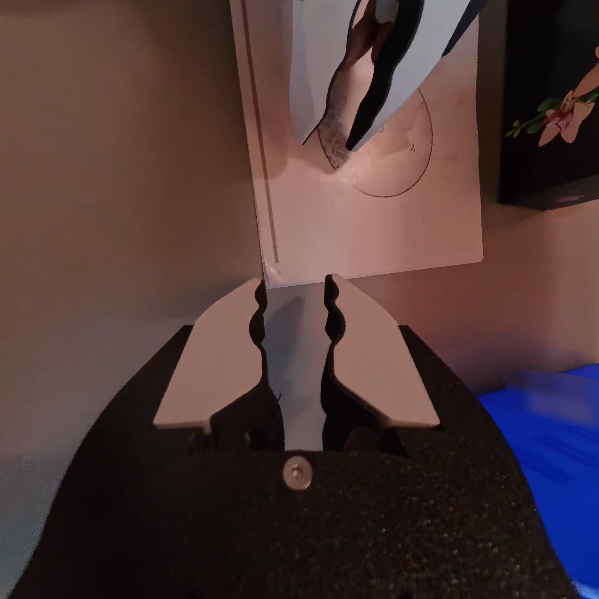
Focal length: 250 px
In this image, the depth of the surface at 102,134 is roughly 12.8 centimeters.
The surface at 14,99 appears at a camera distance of 11.7 centimeters.
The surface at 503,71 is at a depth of 19.9 centimeters.
